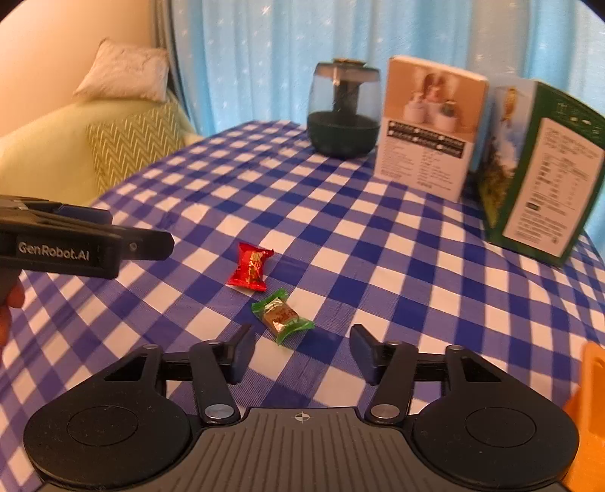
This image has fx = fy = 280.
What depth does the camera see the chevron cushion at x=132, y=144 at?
It's about 89.8 centimetres away.

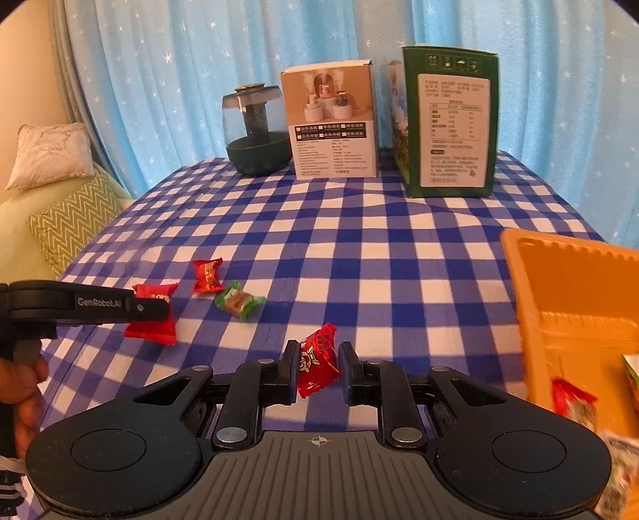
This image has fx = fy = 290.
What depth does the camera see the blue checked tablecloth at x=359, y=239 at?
It's about 31.9 centimetres away.

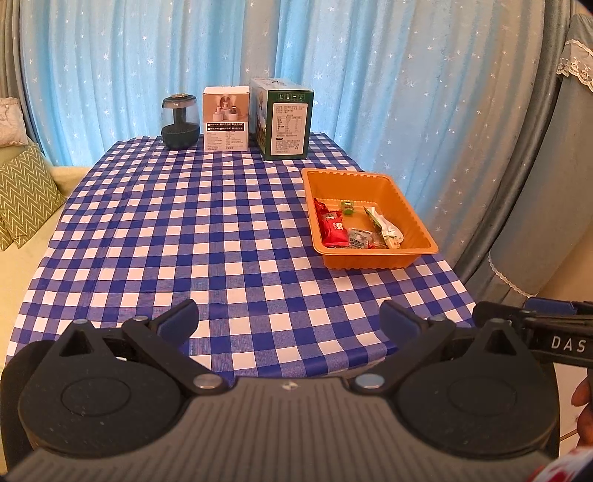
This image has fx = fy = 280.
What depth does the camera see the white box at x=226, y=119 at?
It's about 73.3 centimetres away.

